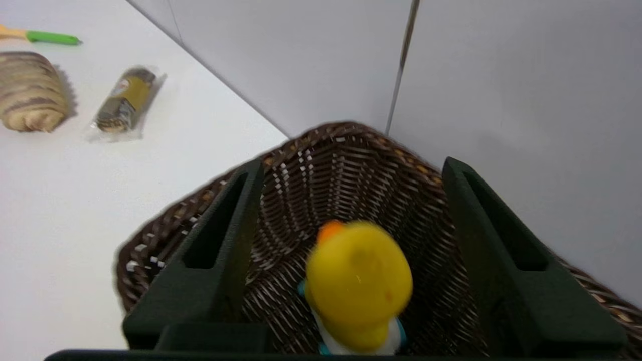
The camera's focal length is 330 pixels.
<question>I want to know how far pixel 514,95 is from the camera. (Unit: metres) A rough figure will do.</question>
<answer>Somewhere near 0.19 metres.</answer>
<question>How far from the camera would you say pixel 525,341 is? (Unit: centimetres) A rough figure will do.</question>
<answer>7 centimetres, roughly.</answer>
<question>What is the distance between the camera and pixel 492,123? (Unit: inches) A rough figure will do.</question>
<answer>Depth: 8 inches.</answer>
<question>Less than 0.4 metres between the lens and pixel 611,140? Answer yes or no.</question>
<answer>yes</answer>
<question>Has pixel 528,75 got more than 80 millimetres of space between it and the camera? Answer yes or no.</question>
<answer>yes</answer>
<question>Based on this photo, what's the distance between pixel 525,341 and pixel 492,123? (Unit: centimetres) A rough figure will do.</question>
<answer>About 17 centimetres.</answer>
